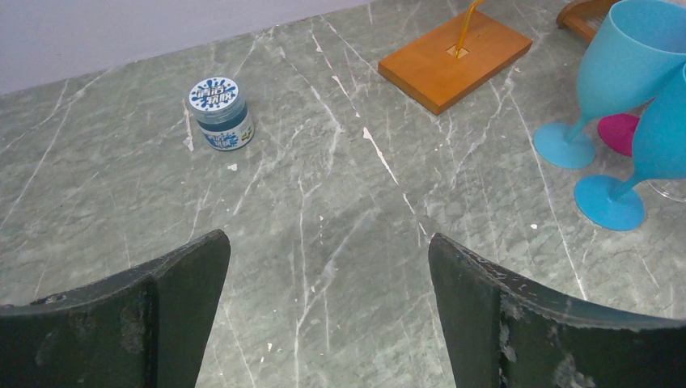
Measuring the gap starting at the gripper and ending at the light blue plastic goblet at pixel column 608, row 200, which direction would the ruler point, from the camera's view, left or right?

Right.

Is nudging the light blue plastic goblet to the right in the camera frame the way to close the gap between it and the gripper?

No.

